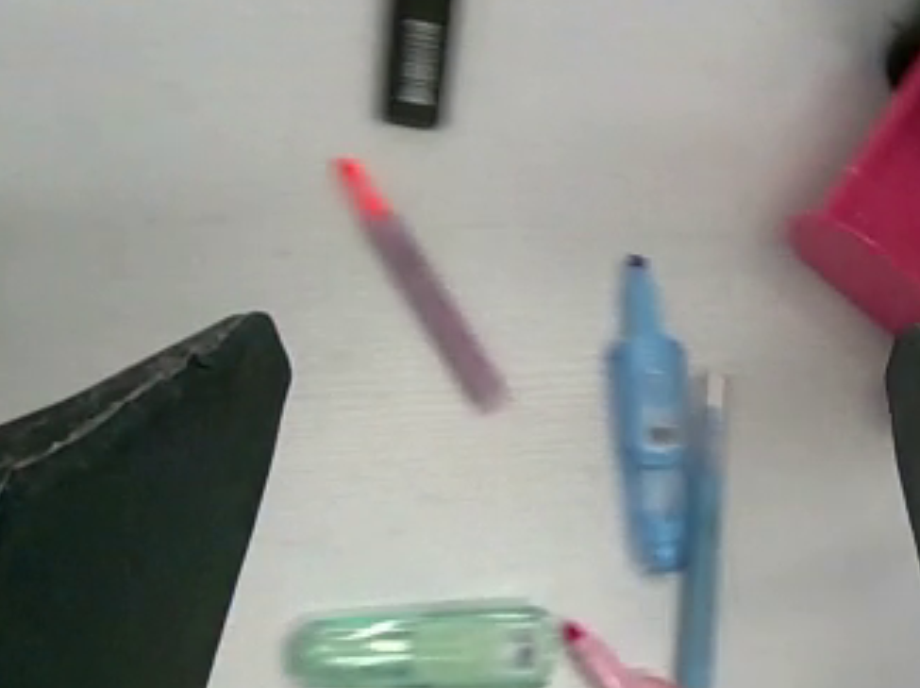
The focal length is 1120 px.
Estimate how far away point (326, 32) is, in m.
0.420
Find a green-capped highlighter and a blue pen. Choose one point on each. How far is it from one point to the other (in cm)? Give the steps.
Green-capped highlighter: pixel (457, 646), depth ≈ 37.3 cm
Blue pen: pixel (646, 363), depth ≈ 41.4 cm
Offset across the image ≈ 11.1 cm
Depth offset = 41.4 - 37.3 = 4.1 cm
Total distance = sqrt(offset across the image^2 + depth offset^2) = sqrt(11.1^2 + 4.1^2) = 11.8 cm
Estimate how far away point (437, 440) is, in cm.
39.2
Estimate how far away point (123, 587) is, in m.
0.105
